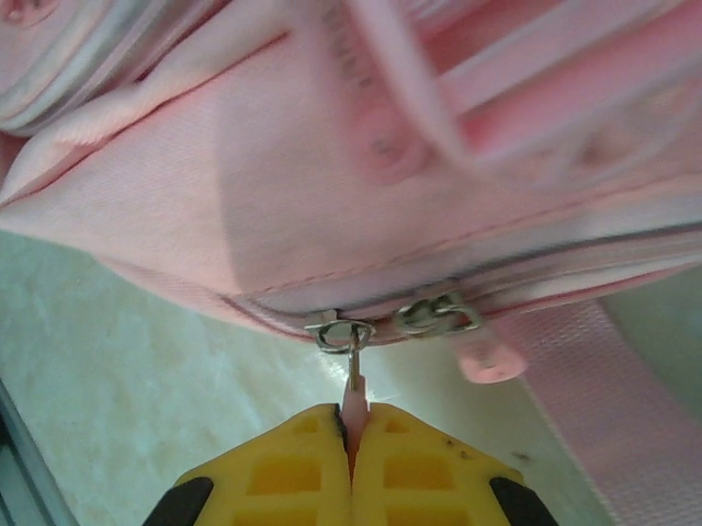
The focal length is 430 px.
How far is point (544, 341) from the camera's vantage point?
0.358 feet

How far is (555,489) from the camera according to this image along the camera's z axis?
0.105m

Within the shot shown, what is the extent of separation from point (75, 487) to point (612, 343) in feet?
0.779

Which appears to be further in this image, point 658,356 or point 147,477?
point 147,477

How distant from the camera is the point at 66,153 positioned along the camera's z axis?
83 millimetres

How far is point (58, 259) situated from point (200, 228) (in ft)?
0.639

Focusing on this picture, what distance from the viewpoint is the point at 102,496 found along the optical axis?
0.194 meters

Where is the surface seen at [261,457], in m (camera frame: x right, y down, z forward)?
(-0.015, 0.031, 0.071)

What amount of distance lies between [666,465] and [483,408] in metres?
0.041

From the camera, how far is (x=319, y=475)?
0.067 m

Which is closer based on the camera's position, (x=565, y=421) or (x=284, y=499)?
(x=284, y=499)

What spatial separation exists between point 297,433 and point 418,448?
0.022 metres

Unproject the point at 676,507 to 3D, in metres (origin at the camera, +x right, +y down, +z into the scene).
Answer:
(0.071, 0.053, 0.093)

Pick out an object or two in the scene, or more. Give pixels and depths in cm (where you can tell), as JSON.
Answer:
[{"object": "pink strap", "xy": [609, 384], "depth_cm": 10.2}, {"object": "metal slider", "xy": [342, 332]}, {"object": "bag", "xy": [329, 164]}]

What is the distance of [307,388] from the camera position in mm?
143

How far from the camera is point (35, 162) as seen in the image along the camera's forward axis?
8.8cm

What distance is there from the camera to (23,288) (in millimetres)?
246

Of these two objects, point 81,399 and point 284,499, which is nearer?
point 284,499
